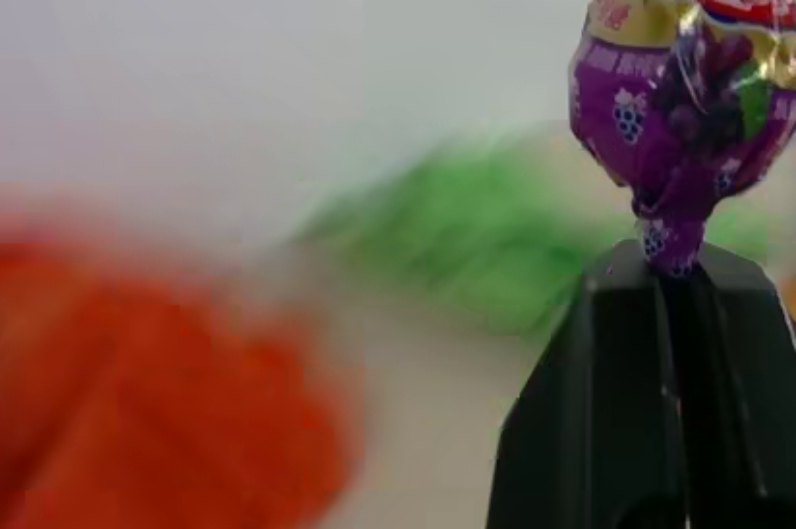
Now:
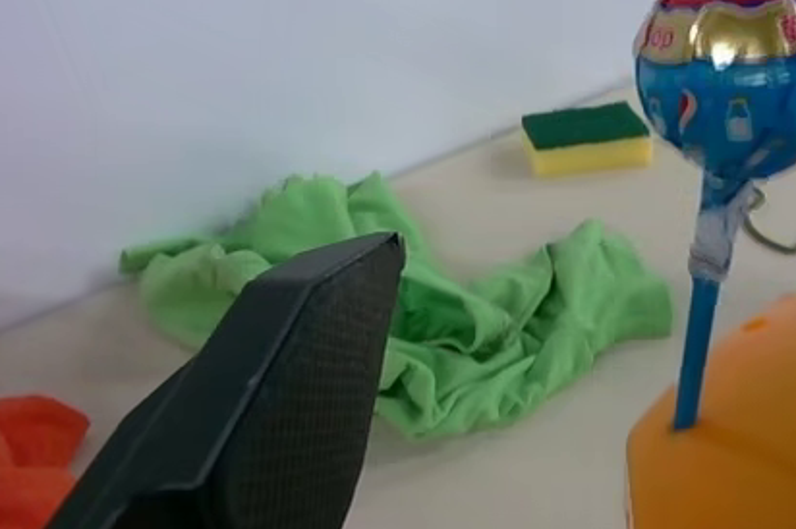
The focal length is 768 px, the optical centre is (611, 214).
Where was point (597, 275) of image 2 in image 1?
hidden
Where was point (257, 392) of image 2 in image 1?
on the gripper
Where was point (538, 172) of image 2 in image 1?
hidden
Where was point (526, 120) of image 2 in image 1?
hidden
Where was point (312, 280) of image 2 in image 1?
on the gripper
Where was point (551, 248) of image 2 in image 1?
hidden
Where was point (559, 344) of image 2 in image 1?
hidden
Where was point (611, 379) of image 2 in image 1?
hidden
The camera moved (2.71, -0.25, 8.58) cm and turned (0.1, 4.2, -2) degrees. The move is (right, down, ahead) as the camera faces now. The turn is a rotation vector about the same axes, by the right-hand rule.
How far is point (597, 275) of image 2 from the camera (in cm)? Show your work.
Match in image 1: hidden, so can't triangulate
Depth by eye ≈ 48.2 cm
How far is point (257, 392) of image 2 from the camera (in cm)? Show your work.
Match in image 1: it moves with the camera, so can't triangulate
Depth by eye ≈ 6.3 cm
